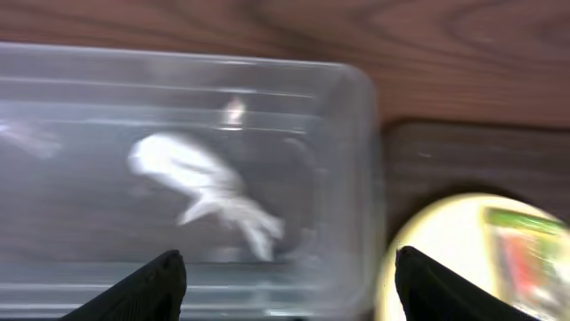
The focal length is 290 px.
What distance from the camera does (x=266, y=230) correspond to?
22.5 cm

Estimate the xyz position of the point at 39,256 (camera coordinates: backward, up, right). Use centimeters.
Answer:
(-21.9, -7.3, -18.9)

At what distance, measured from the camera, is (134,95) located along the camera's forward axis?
19.5cm

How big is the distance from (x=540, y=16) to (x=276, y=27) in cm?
28.6

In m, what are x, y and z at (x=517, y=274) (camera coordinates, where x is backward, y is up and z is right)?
(-0.242, -0.096, 0.195)

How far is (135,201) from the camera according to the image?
23.2 centimetres

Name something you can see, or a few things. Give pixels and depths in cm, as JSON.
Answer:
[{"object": "white scrap", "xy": [209, 193], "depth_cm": 22.1}]

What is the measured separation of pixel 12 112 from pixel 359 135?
27.7 centimetres

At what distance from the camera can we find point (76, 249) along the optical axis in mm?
222

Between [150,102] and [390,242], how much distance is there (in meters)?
0.216

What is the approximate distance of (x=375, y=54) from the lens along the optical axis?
11.15 inches

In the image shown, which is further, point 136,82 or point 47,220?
point 47,220

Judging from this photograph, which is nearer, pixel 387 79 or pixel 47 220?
pixel 47 220

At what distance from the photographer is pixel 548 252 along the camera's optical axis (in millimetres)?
240

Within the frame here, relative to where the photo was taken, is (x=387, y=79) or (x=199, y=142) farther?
(x=387, y=79)

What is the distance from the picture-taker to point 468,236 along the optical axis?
0.246 meters

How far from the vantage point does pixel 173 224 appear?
0.229m

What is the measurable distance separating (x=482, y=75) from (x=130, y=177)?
34.3 centimetres
